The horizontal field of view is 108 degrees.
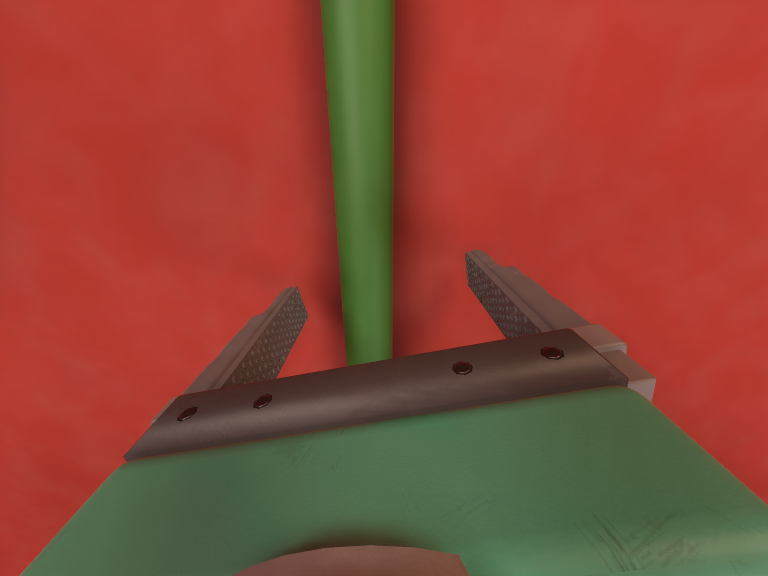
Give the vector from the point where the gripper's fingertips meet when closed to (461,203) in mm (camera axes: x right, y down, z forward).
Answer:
(53, -55, 2)

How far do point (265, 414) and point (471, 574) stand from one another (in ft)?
0.166

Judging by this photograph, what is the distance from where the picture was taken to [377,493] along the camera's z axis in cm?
4.4

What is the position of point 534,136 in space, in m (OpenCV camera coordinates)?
(0.093, -0.093, 0.172)

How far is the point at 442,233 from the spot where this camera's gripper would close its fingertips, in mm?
57

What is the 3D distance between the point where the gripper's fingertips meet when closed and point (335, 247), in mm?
46

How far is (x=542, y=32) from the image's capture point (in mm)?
153

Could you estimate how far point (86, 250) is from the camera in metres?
0.202

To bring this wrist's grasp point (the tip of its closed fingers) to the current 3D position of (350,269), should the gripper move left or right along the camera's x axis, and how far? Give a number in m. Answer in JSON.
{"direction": "left", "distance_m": 0.020}

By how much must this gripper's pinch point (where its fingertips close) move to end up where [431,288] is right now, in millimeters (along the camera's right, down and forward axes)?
(37, 2, 27)

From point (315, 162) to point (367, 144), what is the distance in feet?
0.164

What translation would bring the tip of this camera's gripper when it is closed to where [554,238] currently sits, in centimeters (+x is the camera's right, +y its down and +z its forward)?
(12.1, -3.4, 1.1)

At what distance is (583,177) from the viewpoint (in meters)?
0.181

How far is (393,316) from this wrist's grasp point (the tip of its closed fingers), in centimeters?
4.4

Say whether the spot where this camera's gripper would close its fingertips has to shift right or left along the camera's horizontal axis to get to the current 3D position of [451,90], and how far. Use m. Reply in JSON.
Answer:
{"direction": "right", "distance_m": 0.040}

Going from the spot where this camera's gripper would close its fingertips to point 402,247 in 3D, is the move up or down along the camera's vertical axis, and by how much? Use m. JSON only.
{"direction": "up", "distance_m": 0.028}

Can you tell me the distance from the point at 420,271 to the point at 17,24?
0.268 meters

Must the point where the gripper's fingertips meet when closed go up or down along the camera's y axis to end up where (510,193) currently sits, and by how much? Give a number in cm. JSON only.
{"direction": "up", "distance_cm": 6.1}

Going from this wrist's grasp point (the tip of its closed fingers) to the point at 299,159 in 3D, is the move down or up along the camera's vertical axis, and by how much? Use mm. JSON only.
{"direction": "up", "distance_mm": 80}

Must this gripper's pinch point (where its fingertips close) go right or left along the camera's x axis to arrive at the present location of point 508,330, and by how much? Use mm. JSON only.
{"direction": "right", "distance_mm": 55}
